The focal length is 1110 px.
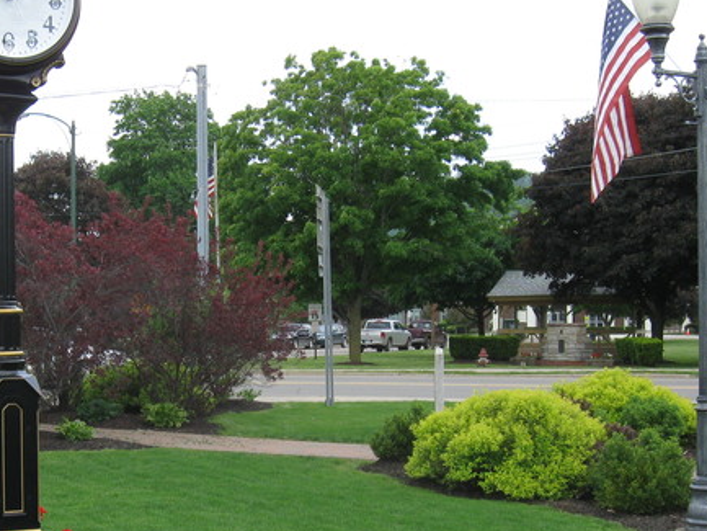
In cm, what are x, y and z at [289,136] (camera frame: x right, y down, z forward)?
(-237, -477, 4108)

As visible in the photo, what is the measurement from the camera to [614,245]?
42.9 m

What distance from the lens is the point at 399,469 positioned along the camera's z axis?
42.3ft

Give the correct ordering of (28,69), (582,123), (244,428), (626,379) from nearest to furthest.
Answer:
(28,69) < (626,379) < (244,428) < (582,123)

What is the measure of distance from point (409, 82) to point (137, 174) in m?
31.8

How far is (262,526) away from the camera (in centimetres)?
901

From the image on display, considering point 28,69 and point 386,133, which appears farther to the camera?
point 386,133

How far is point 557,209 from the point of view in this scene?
45.3m

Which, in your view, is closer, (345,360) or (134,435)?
(134,435)

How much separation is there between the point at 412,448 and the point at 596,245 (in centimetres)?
3150

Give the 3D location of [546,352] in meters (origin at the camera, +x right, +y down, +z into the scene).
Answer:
(7.43, 3.38, 43.98)

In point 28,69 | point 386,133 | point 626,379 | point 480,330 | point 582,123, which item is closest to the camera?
point 28,69

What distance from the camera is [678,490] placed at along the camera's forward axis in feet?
33.6

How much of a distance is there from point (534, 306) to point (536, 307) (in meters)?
0.84

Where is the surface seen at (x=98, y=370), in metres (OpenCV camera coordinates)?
(-4.06, 1.67, 17.36)

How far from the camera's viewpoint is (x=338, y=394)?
85.0 feet

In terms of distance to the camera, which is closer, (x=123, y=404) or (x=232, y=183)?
(x=123, y=404)

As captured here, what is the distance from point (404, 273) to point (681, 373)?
11.4 metres

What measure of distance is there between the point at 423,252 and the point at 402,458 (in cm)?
2695

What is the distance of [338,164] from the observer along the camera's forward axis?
3992cm

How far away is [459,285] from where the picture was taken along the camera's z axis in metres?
64.2

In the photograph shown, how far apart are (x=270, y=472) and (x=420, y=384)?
17492 mm

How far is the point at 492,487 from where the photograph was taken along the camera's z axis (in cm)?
1110
